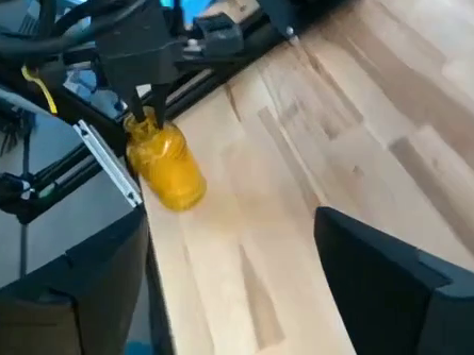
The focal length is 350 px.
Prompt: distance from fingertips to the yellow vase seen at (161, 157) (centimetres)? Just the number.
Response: 25.2

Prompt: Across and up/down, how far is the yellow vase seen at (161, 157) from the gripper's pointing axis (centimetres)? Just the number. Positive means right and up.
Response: -5.0, -6.3

